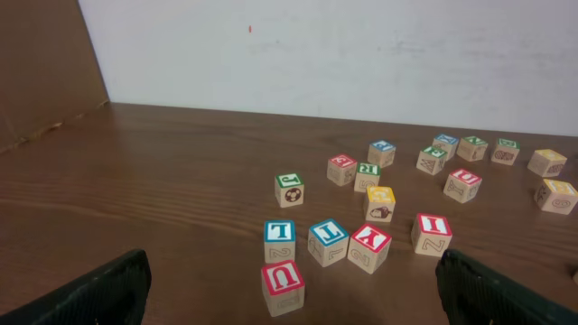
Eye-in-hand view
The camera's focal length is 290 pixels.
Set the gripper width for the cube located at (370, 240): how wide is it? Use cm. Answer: Probably around 4.1 cm.
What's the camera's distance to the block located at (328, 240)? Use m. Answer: Looks like 0.284 m.
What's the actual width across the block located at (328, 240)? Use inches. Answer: My estimate is 1.7 in.
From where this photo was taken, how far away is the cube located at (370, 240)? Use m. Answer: It's 0.284 m away.
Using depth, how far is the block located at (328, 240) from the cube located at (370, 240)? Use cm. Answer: approx 4.1 cm
